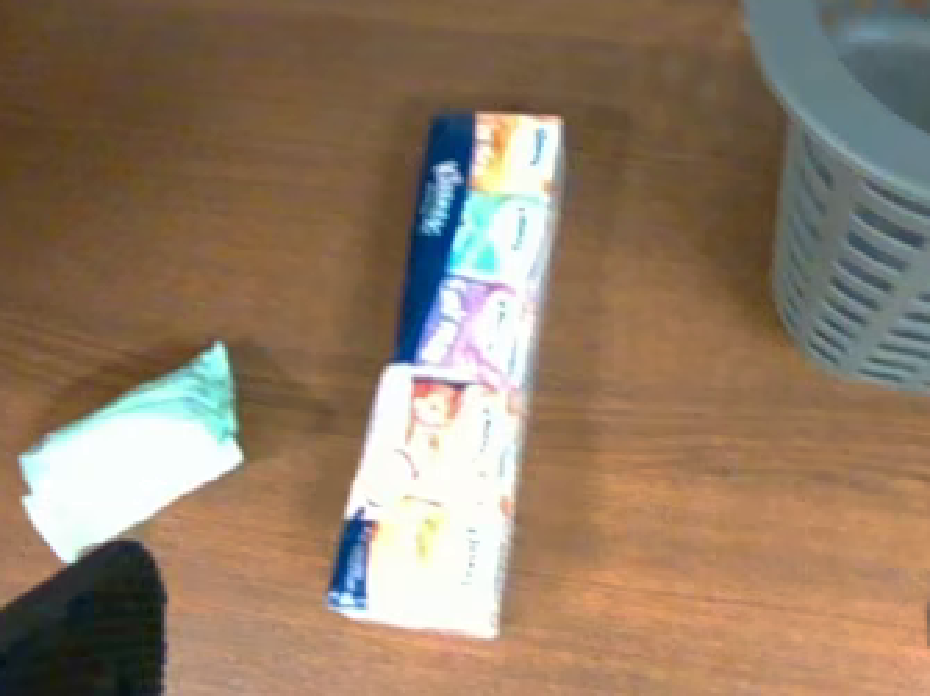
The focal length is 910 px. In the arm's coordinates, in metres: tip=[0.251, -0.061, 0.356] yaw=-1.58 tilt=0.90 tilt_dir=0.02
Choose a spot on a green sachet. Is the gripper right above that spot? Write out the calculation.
Green sachet: pixel (134, 450)
Spot straight below the gripper: (604, 674)
Error right in the picture ≈ -0.234 m
Error up in the picture ≈ 0.098 m
Picture right, in the arm's axes = (cos(yaw), sin(yaw)) = (cos(-1.58), sin(-1.58)) = (-0.009, -1.000)
Picture up, in the arm's axes = (-sin(yaw), cos(yaw)) = (1.000, -0.009)
Move = error right * picture right + error up * picture up = -0.234 * (-0.009, -1.000) + 0.098 * (1.000, -0.009) = (0.100, 0.233) m
Target = tip + move = (0.251, -0.061) + (0.100, 0.233) = (0.351, 0.172) m
Distance to move = sqrt(0.100^2 + 0.233^2) = 0.254 m
Lined up (within 0.02 m)? 0.254 >= 0.02, so no
